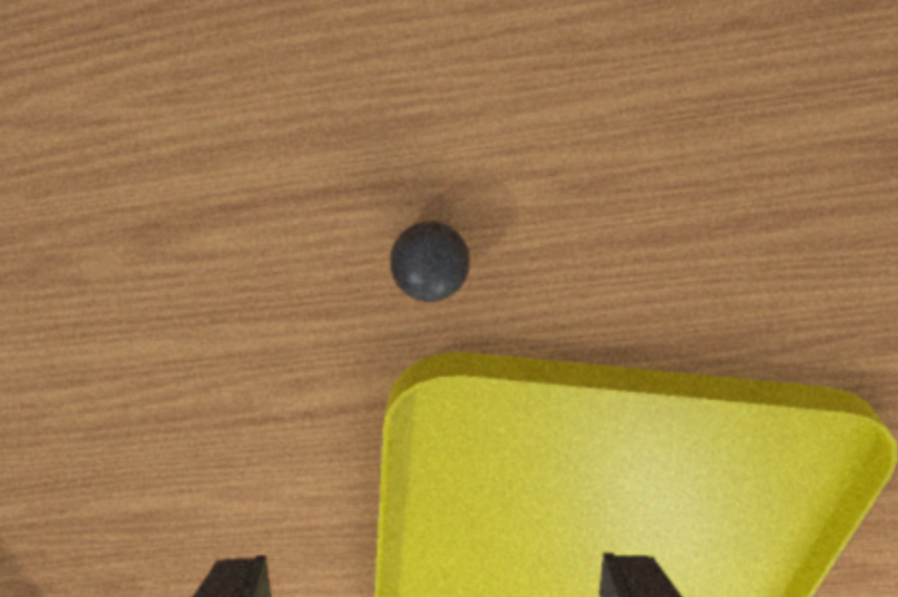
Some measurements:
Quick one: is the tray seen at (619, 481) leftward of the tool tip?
No

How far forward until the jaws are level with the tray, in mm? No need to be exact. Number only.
253

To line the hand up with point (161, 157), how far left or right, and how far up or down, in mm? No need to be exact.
131 left, 51 up

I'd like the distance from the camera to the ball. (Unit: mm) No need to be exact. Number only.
308

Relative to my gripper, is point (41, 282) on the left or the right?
left

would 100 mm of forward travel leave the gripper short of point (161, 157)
Yes

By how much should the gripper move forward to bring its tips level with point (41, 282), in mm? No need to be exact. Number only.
249

